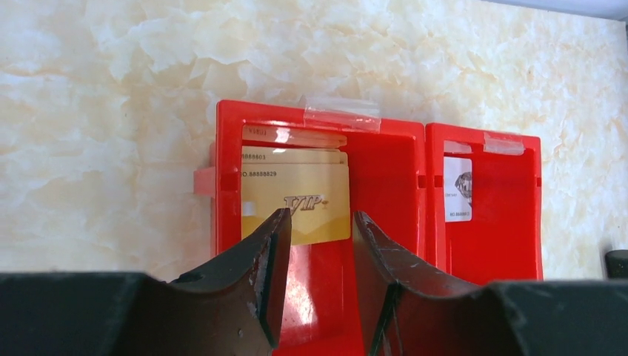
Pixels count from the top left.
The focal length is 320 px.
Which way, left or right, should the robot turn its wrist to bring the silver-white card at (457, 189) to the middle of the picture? Right.
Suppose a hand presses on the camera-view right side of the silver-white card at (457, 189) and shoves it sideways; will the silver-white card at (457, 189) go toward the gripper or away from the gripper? Toward the gripper.
